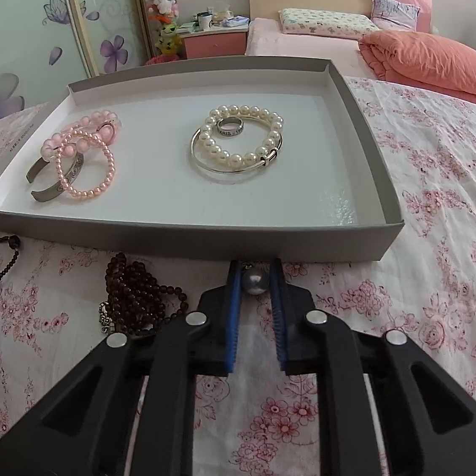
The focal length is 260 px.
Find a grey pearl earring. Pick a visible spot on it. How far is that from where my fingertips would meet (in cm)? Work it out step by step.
Where the fingertips would meet: pixel (258, 274), depth ≈ 12.9 cm
Grey pearl earring: pixel (255, 282), depth ≈ 11.8 cm
Ahead = object depth - fingertip depth = 11.8 - 12.9 = -1.1 cm
Right of the fingertips ≈ -0.1 cm
Down from the fingertips ≈ 0.1 cm
Distance = √(ahead² + right² + down²) = √((-1.1)² + (-0.1)² + 0.1²) = 1.1 cm
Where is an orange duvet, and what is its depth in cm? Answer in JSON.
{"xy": [429, 55], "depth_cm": 73.9}
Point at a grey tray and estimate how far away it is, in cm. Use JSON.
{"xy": [189, 235], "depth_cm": 11.1}
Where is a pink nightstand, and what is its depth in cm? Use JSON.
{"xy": [214, 41], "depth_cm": 154.4}
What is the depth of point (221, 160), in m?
0.175
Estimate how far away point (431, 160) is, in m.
0.184
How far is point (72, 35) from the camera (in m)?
0.933
